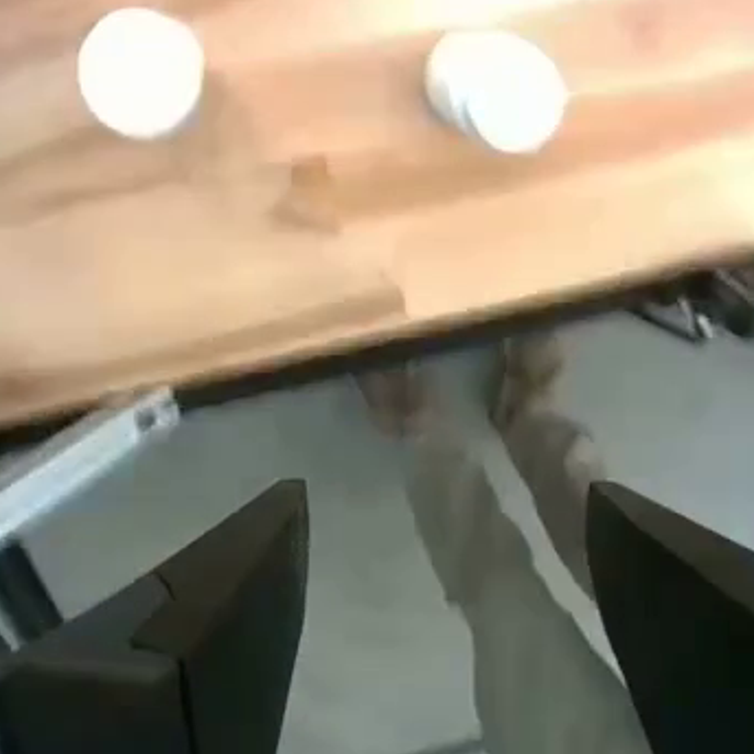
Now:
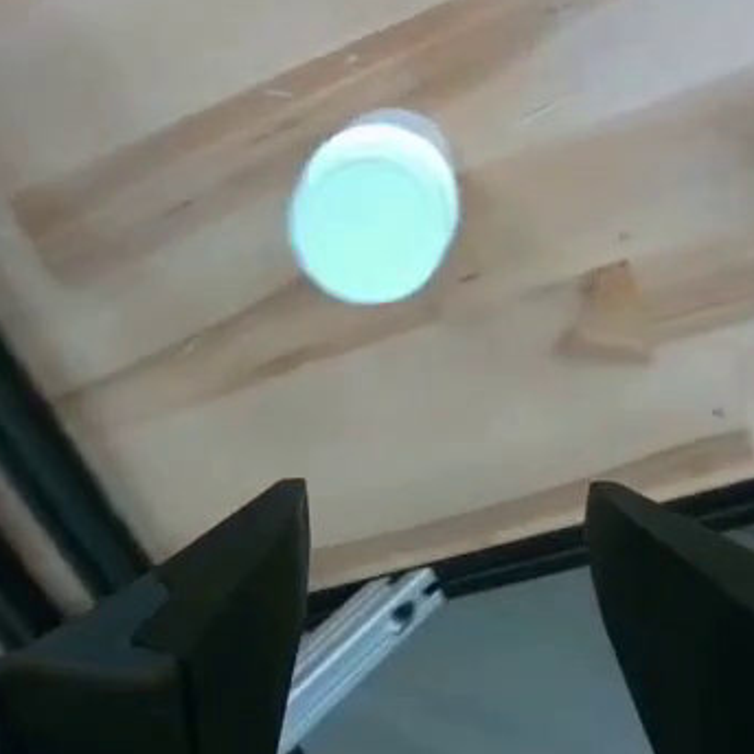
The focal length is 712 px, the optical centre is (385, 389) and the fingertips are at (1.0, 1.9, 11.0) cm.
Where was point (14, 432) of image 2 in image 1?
out of view
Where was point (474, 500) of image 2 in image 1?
[204, 331]
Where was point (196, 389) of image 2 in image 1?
out of view
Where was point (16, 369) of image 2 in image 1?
out of view
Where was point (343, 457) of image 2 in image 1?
[103, 288]
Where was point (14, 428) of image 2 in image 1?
out of view
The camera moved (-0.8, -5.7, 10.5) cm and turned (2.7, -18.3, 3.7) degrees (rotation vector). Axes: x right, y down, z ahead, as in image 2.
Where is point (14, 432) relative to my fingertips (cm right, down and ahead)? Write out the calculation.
Match in image 1: out of view, so can't triangulate
Depth by eye ≈ 27.4 cm
Right of the camera = (x - centre x) · depth / focal length = (14 - 385) · 27.4 / 712 = -14.3 cm
Down from the camera = (y - centre y) · depth / focal length = (432 - 389) · 27.4 / 712 = 1.7 cm
Offset = (right, down, depth) - fingertips = (-14.3, 1.7, 27.4) - (1.0, 1.9, 11.0) = (-15.3, -0.2, 16.4) cm
Between the fingers? no
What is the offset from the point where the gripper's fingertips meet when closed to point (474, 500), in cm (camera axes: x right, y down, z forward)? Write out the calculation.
Match in image 1: (204, 331)
Lens distortion: small
Without the rotation = (204, 331) rotated by (-2.7, 18.3, -3.7) degrees = (433, 370)
Parallax in y = 370 - 500 = -130 px
Pixels from centre = 370 - 389 = -19 px
Depth = (focal length · move down - pixels from centre · move ahead) / parallax = (712 · (-5.7) - (-19) · 10.5) / (-130) = (-4058.4 - (-199.5)) / (-130) = -3858.9 / (-130) = 29.7 cm
Right of the camera = (x - centre x) · depth / focal length = (474 - 385) · 29.7 / 712 = 3.7 cm
Down from the camera = (y - centre y) · depth / focal length = (500 - 389) · 29.7 / 712 = 4.6 cm
Offset = (right, down, depth) - fingertips = (3.7, 4.6, 29.7) - (1.0, 1.9, 11.0) = (2.7, 2.7, 18.7) cm
Between the fingers? no
